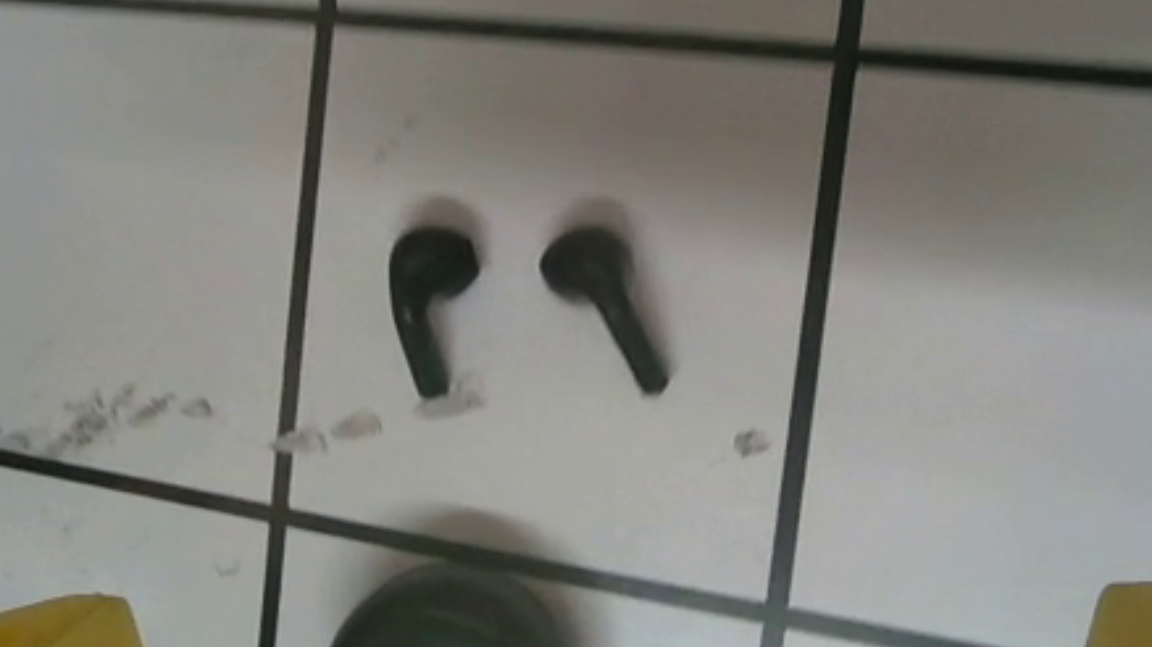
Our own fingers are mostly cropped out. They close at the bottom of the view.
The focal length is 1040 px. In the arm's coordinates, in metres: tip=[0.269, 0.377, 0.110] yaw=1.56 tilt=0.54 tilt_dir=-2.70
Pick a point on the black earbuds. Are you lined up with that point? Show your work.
Black earbuds: at (432, 264)
Spot straight below the gripper: (744, 456)
Gap right in the image ≈ -0.054 m
Gap up in the image ≈ 0.036 m
Image right, in the arm's axes = (cos(yaw), sin(yaw)) = (cos(1.56), sin(1.56)) = (0.011, 1.000)
Image up, in the arm's axes = (-sin(yaw), cos(yaw)) = (-1.000, 0.011)
Move = gap right * image right + gap up * image up = -0.054 * (0.011, 1.000) + 0.036 * (-1.000, 0.011) = (-0.037, -0.054) m
New position = tip + move = (0.269, 0.377) + (-0.037, -0.054) = (0.232, 0.323) m
Length of the move = sqrt((-0.037)^2 + (-0.054)^2) = 0.065 m
Lined up (within 0.02 m)? 0.065 >= 0.02, so no
